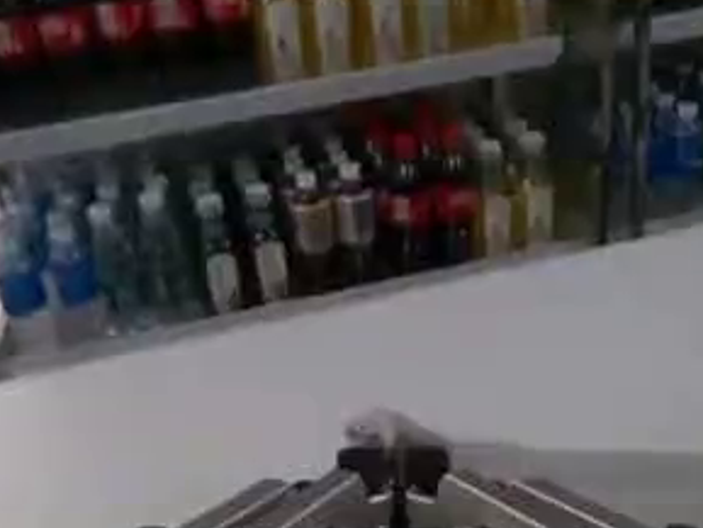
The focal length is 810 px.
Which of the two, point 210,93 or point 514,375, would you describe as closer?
point 514,375

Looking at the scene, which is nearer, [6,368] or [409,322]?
[409,322]

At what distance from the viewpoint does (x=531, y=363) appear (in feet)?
1.161

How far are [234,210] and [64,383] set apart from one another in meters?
0.854

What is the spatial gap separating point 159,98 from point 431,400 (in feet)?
2.764

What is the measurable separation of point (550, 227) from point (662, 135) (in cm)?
22.9

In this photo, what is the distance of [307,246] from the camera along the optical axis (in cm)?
121.0

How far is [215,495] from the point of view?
0.994ft

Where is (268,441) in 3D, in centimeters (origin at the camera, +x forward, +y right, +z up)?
(32.7, -3.4, -7.2)

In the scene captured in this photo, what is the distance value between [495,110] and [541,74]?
0.115 metres

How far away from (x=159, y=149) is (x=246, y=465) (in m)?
1.085

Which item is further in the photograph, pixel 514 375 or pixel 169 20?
pixel 169 20

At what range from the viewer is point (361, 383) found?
35.5 centimetres

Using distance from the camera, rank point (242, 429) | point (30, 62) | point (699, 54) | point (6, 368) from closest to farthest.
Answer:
1. point (242, 429)
2. point (30, 62)
3. point (6, 368)
4. point (699, 54)

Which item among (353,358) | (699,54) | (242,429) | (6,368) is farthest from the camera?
(699,54)

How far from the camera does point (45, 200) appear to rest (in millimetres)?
1270

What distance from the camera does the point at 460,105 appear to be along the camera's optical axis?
1404mm

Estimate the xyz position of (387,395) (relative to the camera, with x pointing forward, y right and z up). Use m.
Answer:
(0.346, 0.016, -0.056)

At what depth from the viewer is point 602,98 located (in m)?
1.138

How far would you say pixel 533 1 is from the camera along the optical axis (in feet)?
3.788

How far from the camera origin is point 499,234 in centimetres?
127.5

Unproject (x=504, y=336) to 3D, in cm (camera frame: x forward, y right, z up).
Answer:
(37.4, 7.1, -3.4)

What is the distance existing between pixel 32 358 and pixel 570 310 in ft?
3.204
